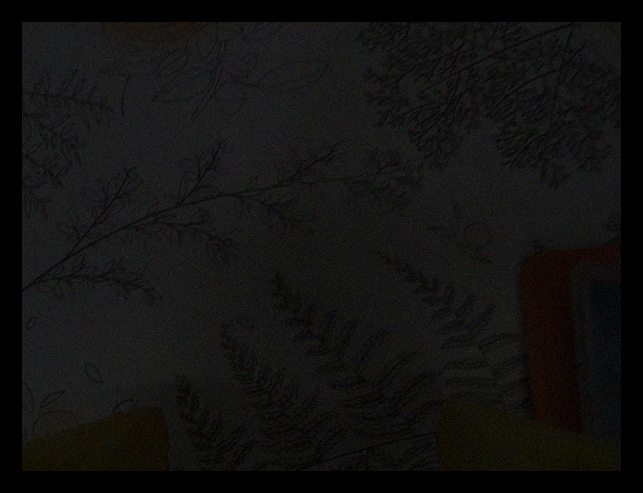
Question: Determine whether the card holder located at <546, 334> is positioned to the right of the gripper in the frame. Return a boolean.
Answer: true

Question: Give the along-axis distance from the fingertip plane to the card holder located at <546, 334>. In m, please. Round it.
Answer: 0.02 m

